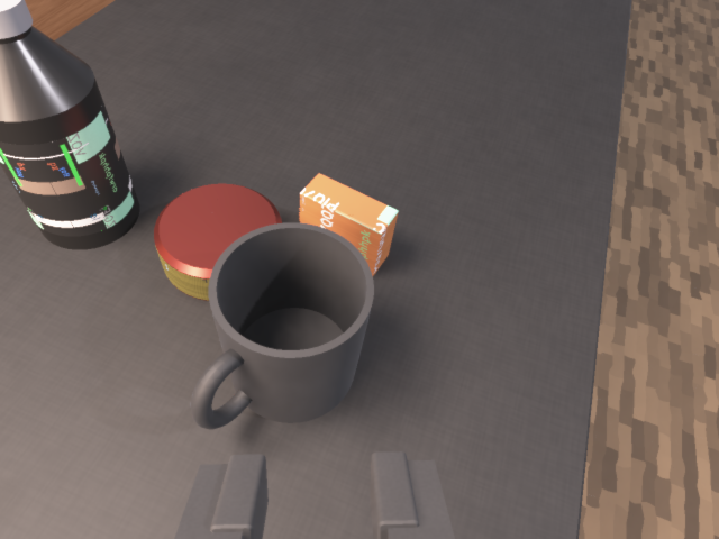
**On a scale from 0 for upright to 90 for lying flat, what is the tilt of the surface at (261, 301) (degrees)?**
1 deg

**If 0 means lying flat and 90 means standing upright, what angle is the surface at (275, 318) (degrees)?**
1 deg

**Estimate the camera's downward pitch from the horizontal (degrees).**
53 deg

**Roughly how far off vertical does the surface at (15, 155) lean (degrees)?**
0 deg

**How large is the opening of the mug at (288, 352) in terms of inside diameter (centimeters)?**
7 centimeters

